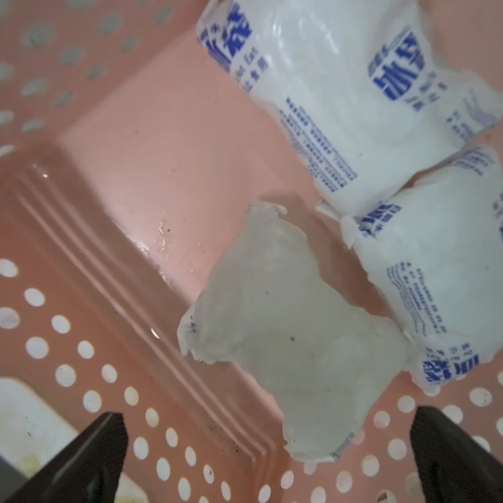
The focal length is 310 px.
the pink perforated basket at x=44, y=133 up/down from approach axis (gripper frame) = up: 7cm
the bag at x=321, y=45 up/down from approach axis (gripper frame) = up: 10cm
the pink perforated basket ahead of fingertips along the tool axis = 7cm
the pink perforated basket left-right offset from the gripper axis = left: 9cm
